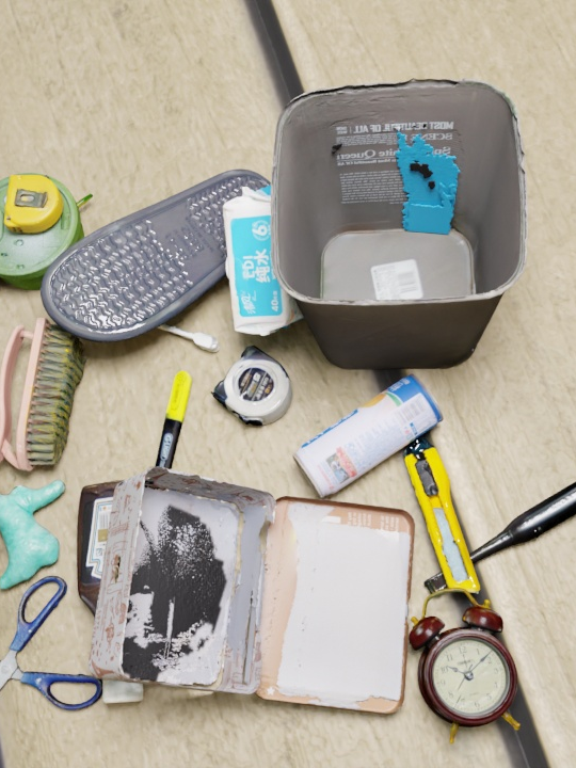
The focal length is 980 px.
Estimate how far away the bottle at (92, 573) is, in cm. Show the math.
Edge pixels: (92, 484), (118, 704)
Real size ≈ 20.0 cm
Size in pixels = √((118 - 92)² + (704 - 484)²) = 222 px
Depth = focal length × real size / size in pixels = 980 × 20.0 / 222 = 88.3 cm
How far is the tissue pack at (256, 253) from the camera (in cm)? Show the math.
Edge pixels: (242, 188), (275, 331)
Real size ≈ 13.8 cm
Size in pixels = √((275 - 242)² + (331 - 188)²) = 147 px
Depth = focal length × real size / size in pixels = 980 × 13.8 / 147 = 92.0 cm
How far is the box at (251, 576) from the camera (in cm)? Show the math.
Edge pixels: (101, 569), (408, 609)
Real size ≈ 26.7 cm
Size in pixels = √((408 - 101)² + (609 - 569)²) = 310 px
Depth = focal length × real size / size in pixels = 980 × 26.7 / 310 = 84.4 cm
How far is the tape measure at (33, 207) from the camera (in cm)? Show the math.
Edge pixels: (33, 174), (33, 234)
Real size ≈ 6.0 cm
Size in pixels = 234 - 174 = 60 px
Depth = focal length × real size / size in pixels = 980 × 6.0 / 60 = 98.0 cm
